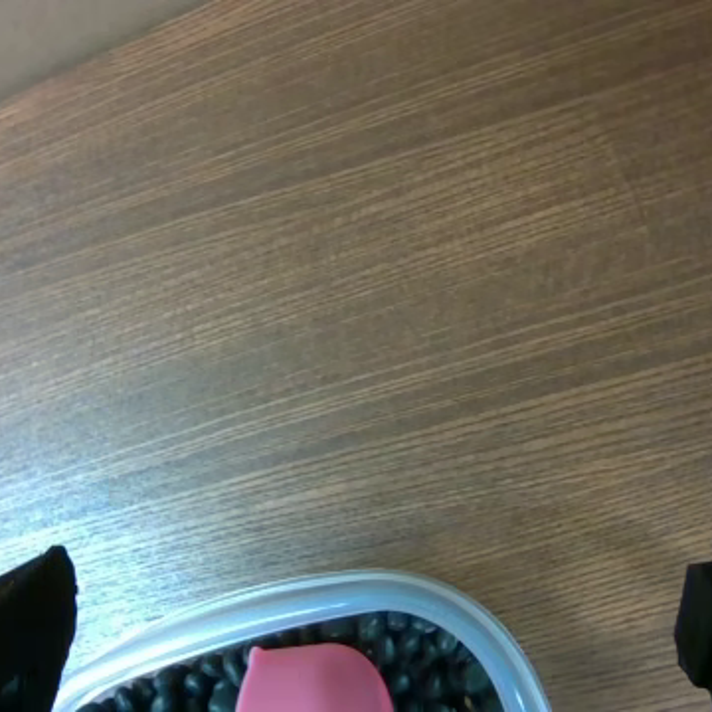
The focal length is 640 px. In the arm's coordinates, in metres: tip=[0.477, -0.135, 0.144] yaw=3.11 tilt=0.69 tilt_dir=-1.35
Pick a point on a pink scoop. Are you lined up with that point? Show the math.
Pink scoop: at (311, 679)
Going straight down, the gripper lands at: (474, 541)
Gap right in the picture ≈ -0.042 m
Gap up in the picture ≈ -0.036 m
Picture right, in the arm's axes = (cos(yaw), sin(yaw)) = (cos(3.11), sin(3.11)) = (-1.000, 0.032)
Picture up, in the arm's axes = (-sin(yaw), cos(yaw)) = (-0.032, -1.000)
Move = gap right * picture right + gap up * picture up = -0.042 * (-1.000, 0.032) + (-0.036) * (-0.032, -1.000) = (0.043, 0.035) m
Goal = tip + move = (0.477, -0.135) + (0.043, 0.035) = (0.520, -0.100) m
Length of the move = sqrt(0.043^2 + 0.035^2) = 0.055 m
Lined up (within 0.02 m)? 0.055 >= 0.02, so no
